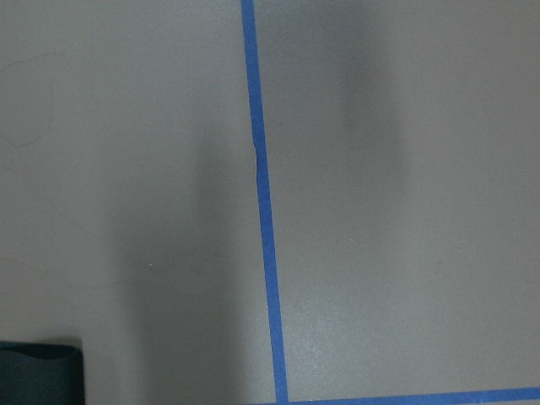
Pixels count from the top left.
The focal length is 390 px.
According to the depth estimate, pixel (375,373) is 31.5 cm from the camera.
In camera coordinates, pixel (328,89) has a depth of 30.7 cm.
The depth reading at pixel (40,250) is 32.8 cm.
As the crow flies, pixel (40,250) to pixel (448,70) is 36.2 cm.
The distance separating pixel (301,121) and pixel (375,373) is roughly 21.2 cm.
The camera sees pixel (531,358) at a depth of 30.7 cm.
